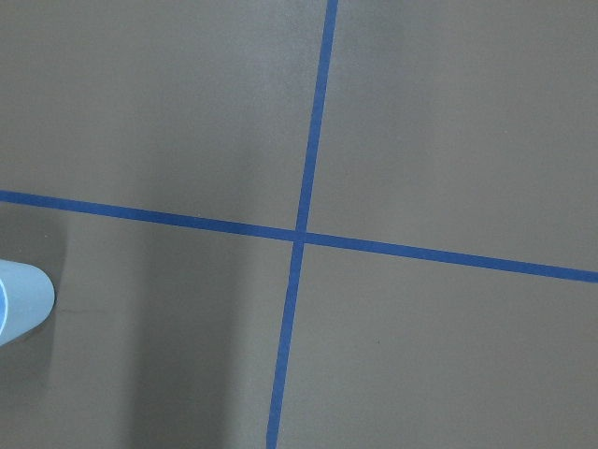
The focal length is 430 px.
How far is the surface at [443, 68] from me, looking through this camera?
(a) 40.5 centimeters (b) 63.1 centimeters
a
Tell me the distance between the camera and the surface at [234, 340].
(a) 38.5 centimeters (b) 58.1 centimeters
a
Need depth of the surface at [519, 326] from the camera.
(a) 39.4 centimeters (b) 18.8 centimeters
a
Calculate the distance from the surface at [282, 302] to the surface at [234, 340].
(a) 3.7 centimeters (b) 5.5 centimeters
b
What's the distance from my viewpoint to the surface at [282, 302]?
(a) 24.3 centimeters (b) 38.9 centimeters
b
